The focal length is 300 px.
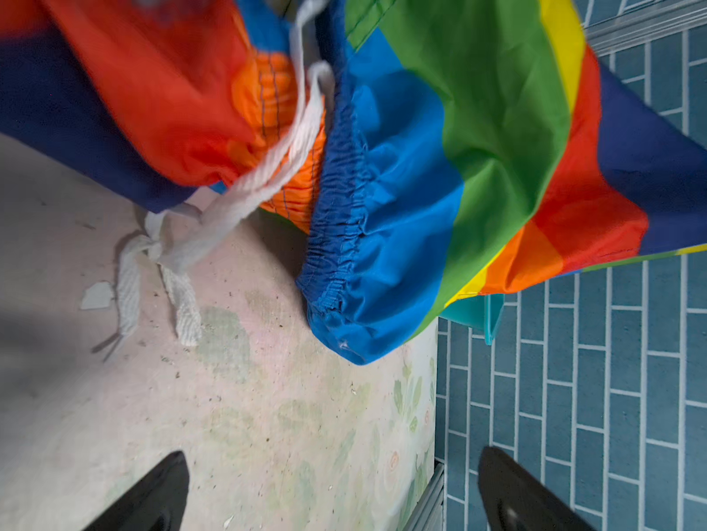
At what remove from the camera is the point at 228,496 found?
166 mm

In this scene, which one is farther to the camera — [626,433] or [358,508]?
[626,433]

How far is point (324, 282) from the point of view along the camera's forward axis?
16.9 centimetres

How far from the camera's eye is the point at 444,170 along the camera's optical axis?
16.7cm

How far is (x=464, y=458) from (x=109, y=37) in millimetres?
759

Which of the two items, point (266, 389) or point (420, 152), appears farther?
point (266, 389)

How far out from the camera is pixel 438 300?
0.179 m

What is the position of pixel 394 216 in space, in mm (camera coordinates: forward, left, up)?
(157, -20, 23)

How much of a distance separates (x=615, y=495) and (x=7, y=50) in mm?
811

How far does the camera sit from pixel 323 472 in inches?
10.00

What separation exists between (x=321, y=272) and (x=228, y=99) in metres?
0.091

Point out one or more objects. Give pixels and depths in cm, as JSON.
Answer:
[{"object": "gathered waistband", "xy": [342, 207], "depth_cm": 14.6}]

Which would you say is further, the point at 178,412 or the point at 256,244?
the point at 256,244

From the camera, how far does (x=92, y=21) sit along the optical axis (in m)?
0.083

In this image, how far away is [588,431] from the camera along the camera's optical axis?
1.743ft

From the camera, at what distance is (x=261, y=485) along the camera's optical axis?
190mm

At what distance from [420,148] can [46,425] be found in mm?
194

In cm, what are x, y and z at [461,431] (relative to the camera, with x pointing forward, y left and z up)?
(62.9, -22.7, -33.2)
